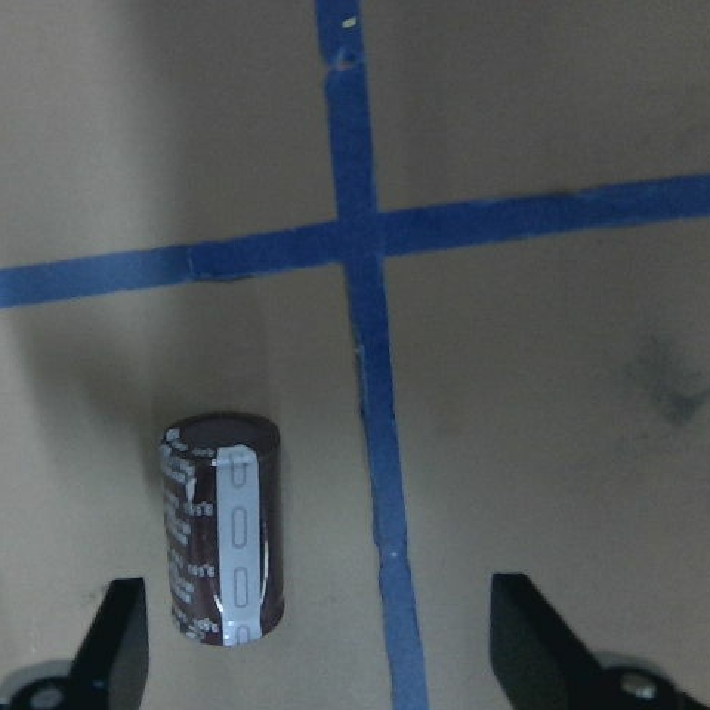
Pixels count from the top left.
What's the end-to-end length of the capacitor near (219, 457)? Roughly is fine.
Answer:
About 6 cm.
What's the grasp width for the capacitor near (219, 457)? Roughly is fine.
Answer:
About 3 cm.
